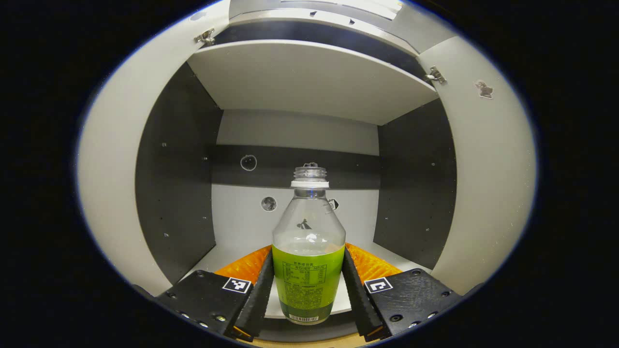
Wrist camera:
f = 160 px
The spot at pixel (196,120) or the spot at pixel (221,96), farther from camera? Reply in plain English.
Ranking the spot at pixel (196,120) and the spot at pixel (221,96) by depth, the farther comes out as the spot at pixel (221,96).
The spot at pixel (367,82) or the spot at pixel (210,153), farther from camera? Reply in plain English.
Ranking the spot at pixel (367,82) and the spot at pixel (210,153) by depth, the farther comes out as the spot at pixel (210,153).
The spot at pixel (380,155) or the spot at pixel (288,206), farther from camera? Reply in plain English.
Ranking the spot at pixel (380,155) and the spot at pixel (288,206) by depth, the farther comes out as the spot at pixel (380,155).
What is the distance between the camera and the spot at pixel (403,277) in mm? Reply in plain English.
The range from the camera to the spot at pixel (403,277) is 63 millimetres.
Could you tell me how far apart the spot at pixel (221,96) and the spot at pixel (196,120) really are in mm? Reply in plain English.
The spot at pixel (221,96) and the spot at pixel (196,120) sit about 97 millimetres from each other.
